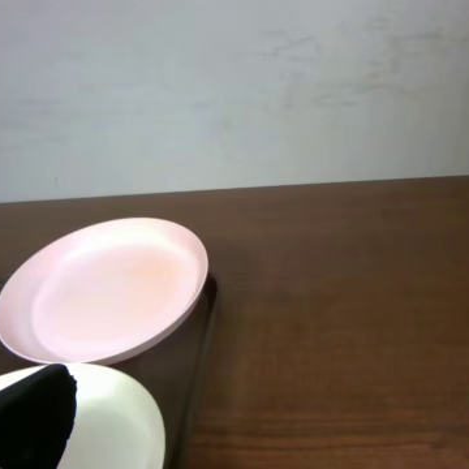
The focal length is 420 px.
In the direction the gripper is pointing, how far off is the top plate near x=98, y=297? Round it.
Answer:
~26 centimeters
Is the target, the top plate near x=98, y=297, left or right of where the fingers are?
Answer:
left
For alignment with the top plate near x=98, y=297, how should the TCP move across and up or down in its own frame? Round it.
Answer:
17 centimeters to the left; 15 centimeters down
